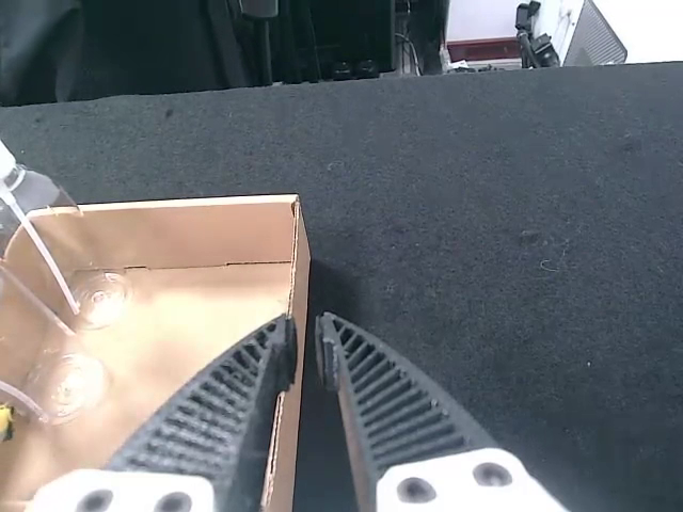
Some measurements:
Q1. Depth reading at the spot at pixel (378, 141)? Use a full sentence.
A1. Looking through the camera, the spot at pixel (378, 141) is about 33.7cm away.

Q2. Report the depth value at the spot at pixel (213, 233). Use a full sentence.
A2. The distance between the lens and the spot at pixel (213, 233) is 26.1cm.

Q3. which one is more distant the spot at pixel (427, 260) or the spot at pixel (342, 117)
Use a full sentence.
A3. When the spot at pixel (427, 260) and the spot at pixel (342, 117) are compared by camera distance, the farther is the spot at pixel (342, 117).

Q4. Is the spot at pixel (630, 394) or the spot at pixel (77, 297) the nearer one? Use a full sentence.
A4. Of the spot at pixel (630, 394) and the spot at pixel (77, 297), the camera is closer to the spot at pixel (630, 394).

